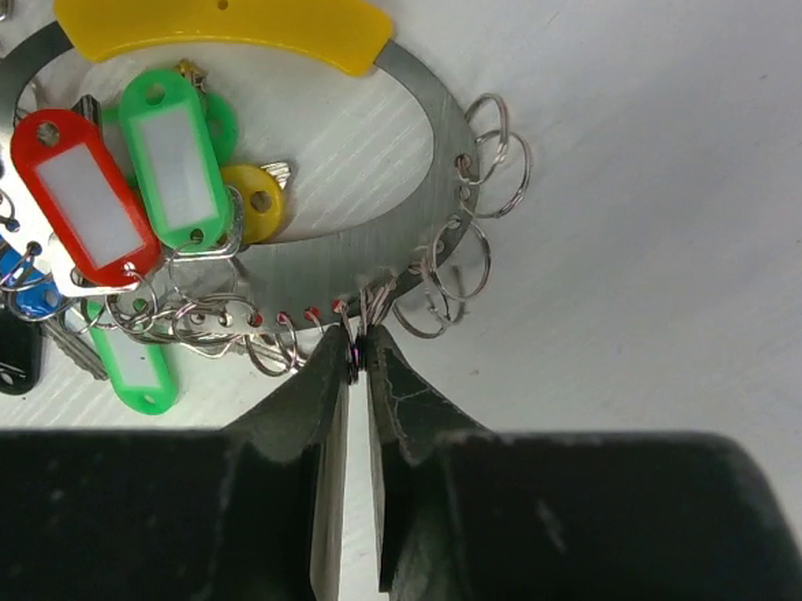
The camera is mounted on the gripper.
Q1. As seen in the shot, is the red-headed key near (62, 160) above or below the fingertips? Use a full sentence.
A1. In the shot, the red-headed key near (62, 160) is above the fingertips.

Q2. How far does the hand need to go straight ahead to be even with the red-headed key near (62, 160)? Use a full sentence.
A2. In the gripper's forward direction, the gap from the tips to the red-headed key measures 2.5cm.

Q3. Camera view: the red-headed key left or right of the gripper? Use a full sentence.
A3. For alignment with the red-headed key, the direction of travel is left.

